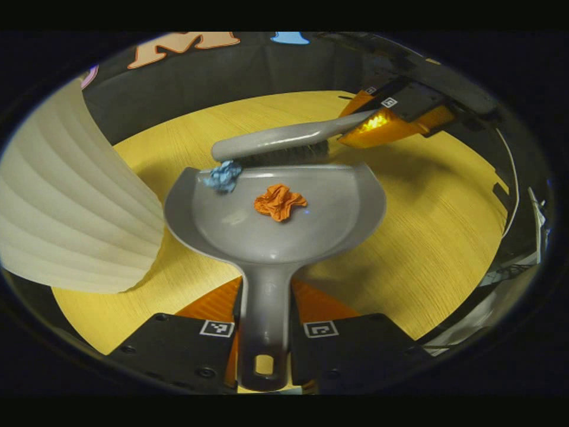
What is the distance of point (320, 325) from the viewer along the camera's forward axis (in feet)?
0.234

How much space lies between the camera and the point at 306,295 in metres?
0.109

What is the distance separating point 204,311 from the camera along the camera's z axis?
84 millimetres

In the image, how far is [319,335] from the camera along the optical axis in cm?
6.3

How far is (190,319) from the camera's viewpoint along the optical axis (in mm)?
68

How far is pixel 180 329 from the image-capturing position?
5.9 cm

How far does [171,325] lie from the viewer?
0.059 metres

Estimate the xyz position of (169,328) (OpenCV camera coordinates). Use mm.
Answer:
(-50, 59, 57)

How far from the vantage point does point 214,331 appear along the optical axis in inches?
2.45

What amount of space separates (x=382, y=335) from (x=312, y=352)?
0.107 feet

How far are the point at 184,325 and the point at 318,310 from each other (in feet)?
0.233

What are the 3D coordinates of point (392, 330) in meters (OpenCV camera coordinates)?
(0.050, 0.059, 0.058)

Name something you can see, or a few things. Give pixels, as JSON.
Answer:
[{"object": "crumpled orange scrap", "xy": [278, 201]}, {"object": "crumpled blue scrap", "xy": [223, 176]}, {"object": "grey-handled broom", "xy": [275, 142]}]
